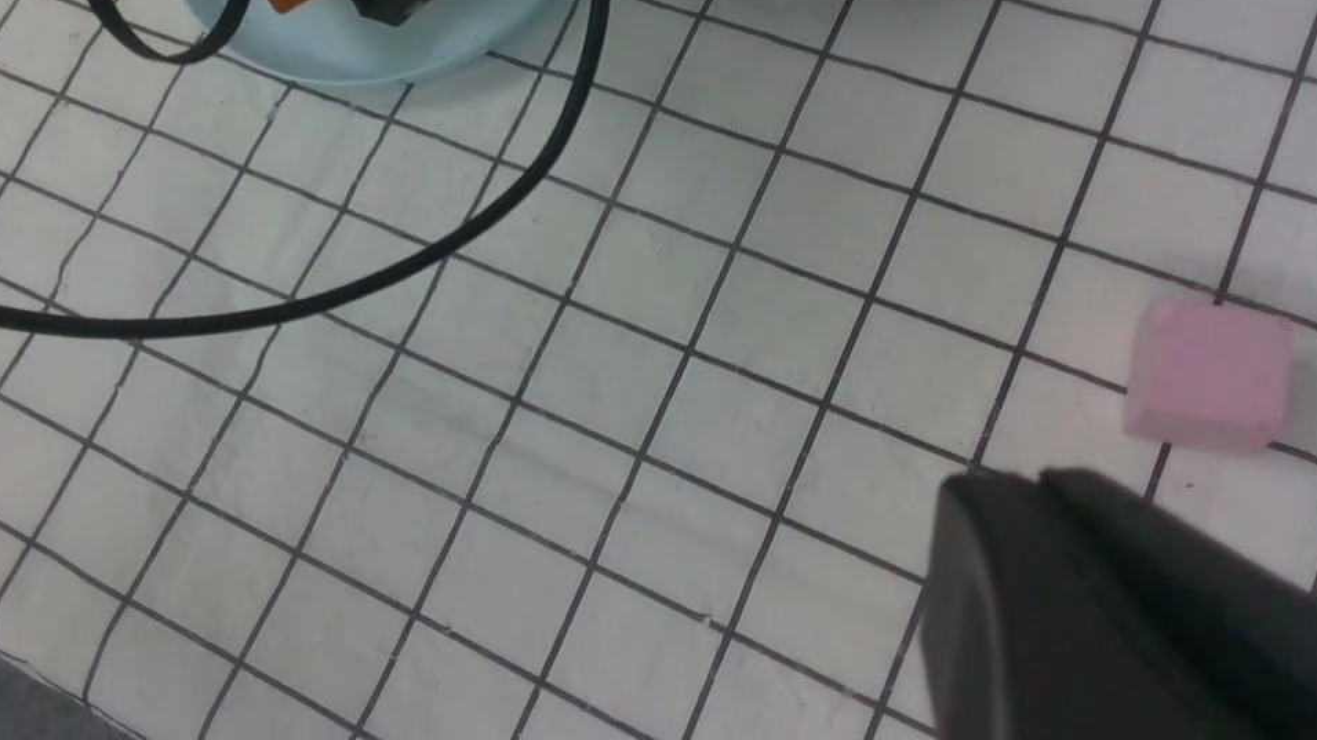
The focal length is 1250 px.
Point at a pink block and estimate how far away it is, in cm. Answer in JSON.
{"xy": [1207, 400], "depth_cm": 34.4}
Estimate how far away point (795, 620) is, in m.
0.39
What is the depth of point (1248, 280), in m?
0.39
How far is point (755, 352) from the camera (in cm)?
41.8
